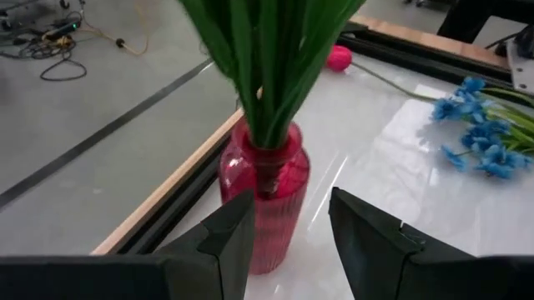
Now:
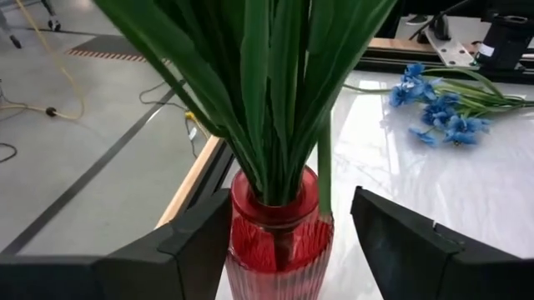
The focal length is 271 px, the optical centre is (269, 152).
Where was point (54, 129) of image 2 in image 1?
[119, 60]
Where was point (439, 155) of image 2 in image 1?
[463, 181]
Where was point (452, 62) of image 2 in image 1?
[523, 86]
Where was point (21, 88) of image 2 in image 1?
[99, 15]
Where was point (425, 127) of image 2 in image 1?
[461, 149]
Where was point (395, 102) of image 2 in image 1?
[438, 115]
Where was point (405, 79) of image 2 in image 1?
[457, 93]
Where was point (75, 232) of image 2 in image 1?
[118, 157]
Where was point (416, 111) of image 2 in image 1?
[458, 129]
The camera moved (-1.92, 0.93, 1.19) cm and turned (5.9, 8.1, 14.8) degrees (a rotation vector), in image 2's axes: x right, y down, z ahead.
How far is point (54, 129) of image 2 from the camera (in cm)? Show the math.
Same point in image 1: (119, 60)
Lens distortion: small
With the camera's turn undone = (119, 60) rotated by (-5.9, -8.1, -14.8) degrees = (52, 131)
Parallax in x = 52 − 54 = -2 px, too small to triangulate
Depth by eye ≈ 180.6 cm
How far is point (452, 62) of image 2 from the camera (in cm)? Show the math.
Same point in image 1: (523, 86)
Lens distortion: small
With the camera's turn undone = (523, 86) rotated by (-5.9, -8.1, -14.8) degrees = (436, 70)
Parallax in x = 436 − 452 = -16 px
Pixels from centre = 436 − 269 = 167 px
Depth = (focal length × move right − pixels from centre × move ahead) ÷ parallax = (271 × (-1.92) − 167 × 1.19) ÷ (-16) = (-520.32 − 198.73) ÷ (-16) = -719.05 ÷ (-16) = 44.9 cm
